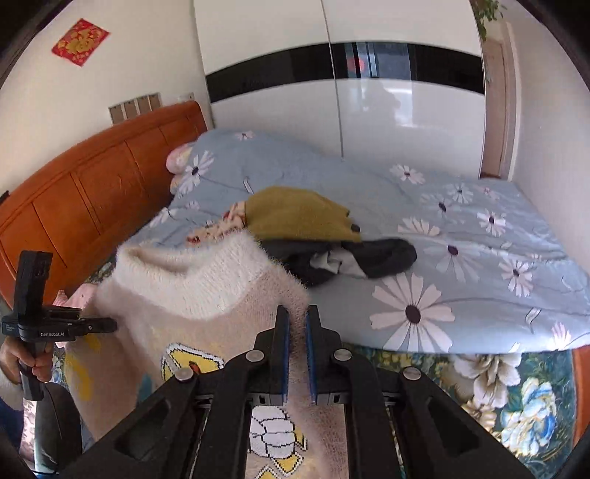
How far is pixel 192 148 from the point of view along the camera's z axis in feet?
3.326

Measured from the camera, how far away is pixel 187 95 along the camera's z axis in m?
1.328

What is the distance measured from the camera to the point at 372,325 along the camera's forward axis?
1.380ft

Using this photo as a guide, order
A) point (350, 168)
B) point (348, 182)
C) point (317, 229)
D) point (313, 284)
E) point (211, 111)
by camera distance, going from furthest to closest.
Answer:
point (211, 111) > point (350, 168) > point (348, 182) > point (313, 284) > point (317, 229)

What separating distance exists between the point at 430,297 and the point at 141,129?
61.88 inches

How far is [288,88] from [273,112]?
0.227 m

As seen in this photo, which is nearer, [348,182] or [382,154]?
[348,182]

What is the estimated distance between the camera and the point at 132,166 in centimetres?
95.9

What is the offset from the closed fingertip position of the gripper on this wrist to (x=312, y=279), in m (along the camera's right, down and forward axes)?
(0.040, 0.025, 0.385)

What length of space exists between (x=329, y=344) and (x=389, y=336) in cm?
38.1

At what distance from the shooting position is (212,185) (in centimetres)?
95.2

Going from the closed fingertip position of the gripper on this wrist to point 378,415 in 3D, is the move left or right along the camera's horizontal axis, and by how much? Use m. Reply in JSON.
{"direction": "right", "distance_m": 0.022}

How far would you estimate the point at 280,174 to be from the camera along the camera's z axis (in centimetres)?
103.5

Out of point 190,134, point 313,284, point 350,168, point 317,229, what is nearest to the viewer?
point 317,229

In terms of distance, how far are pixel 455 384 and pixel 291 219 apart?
509 millimetres

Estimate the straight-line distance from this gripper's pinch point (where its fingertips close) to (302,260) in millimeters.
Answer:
375

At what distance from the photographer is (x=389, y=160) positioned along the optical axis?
138.5cm

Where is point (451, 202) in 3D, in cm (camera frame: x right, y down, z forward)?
(66.4, -21.1, 76.8)

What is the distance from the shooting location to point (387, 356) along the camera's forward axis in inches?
15.87

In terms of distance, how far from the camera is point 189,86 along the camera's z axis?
51.66 inches

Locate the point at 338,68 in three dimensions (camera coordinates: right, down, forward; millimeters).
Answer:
(293, -1215, 1099)

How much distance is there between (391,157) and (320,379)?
1.620 m

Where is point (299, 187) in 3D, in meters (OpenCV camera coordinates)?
(0.026, -0.301, 1.009)

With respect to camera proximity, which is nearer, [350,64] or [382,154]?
[350,64]

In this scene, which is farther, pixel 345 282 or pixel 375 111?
pixel 375 111

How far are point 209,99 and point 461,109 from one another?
1.971m

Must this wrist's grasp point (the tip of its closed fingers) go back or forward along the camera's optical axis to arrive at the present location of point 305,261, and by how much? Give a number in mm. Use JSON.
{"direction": "forward", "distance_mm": 374}
